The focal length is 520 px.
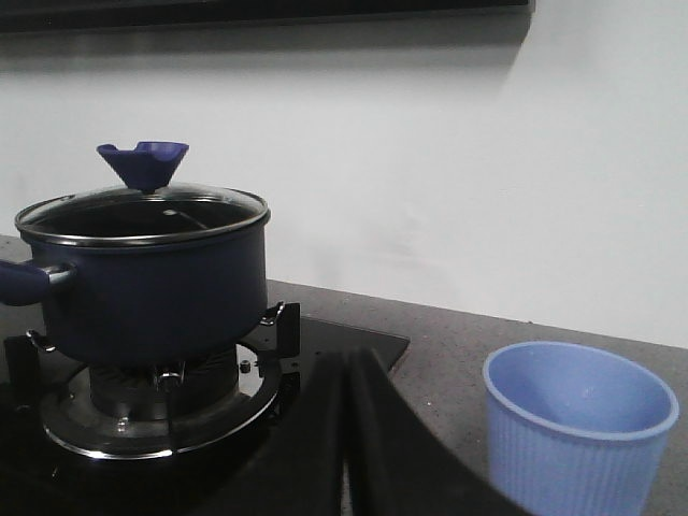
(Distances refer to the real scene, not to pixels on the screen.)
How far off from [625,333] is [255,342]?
1.232 ft

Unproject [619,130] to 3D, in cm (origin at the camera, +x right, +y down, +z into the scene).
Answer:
(25.4, -10.9, 49.7)

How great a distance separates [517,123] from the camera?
530 millimetres

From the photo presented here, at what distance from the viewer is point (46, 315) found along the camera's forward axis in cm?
34.9

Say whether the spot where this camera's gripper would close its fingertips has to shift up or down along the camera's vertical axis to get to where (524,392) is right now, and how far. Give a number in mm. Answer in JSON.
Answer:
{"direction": "down", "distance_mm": 46}

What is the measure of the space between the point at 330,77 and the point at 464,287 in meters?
0.282

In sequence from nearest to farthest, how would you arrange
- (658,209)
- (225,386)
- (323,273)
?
(225,386) → (658,209) → (323,273)

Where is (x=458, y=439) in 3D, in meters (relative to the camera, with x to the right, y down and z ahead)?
(0.079, 0.137, 0.378)

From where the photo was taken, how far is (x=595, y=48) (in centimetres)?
48.7

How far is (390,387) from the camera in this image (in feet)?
0.308

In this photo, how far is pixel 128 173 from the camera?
38.0cm

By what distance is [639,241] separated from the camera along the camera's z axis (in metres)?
0.517

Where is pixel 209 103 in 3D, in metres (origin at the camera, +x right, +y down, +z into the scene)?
(-0.175, -0.180, 0.664)

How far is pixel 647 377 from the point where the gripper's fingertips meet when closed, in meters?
0.193

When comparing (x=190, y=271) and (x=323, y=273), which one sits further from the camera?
(x=323, y=273)

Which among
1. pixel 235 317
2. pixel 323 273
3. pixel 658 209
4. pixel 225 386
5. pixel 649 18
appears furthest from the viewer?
pixel 323 273

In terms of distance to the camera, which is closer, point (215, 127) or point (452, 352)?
point (452, 352)

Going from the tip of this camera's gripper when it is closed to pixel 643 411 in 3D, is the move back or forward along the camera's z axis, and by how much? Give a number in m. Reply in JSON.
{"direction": "forward", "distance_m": 0.126}

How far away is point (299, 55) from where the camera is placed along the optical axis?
60.2cm

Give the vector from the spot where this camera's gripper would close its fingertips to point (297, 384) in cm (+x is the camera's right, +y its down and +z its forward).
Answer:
(-4.3, 8.1, 31.5)

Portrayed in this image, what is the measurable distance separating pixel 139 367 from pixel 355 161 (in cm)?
34.3

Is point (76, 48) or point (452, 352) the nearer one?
point (452, 352)

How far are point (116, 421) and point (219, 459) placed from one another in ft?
0.269

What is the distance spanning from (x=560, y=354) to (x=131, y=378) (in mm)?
277

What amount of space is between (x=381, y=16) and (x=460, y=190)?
19.4cm

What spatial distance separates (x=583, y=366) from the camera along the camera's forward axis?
274 mm

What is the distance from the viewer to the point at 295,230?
0.666 metres
